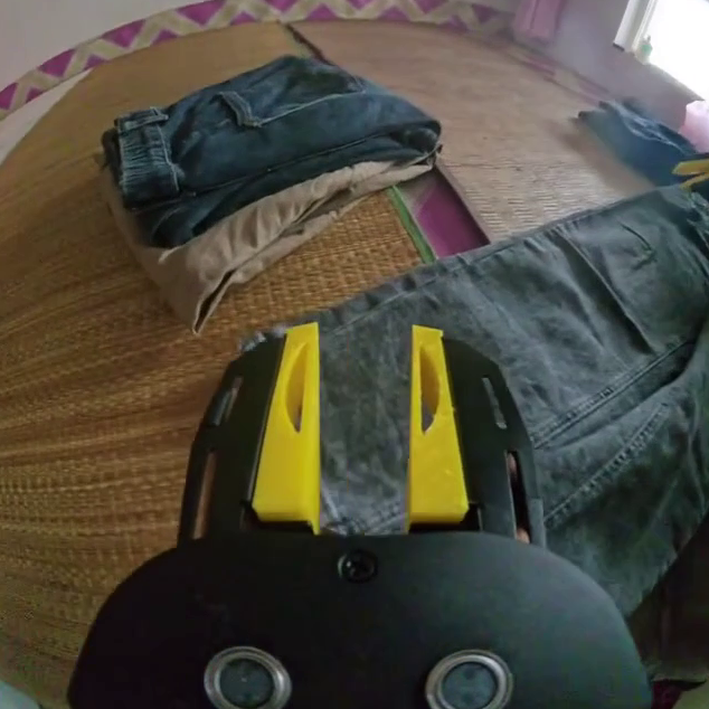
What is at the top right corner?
It is a bright window.

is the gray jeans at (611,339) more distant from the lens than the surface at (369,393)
Yes.

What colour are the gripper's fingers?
The gripper's fingers are yellow.

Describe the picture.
A black and yellow gripper is held over dark grey trousers on a woven mat, with a folded stack of blue and tan trousers nearby.

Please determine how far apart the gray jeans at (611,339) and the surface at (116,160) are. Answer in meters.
It comes to 0.609 m.

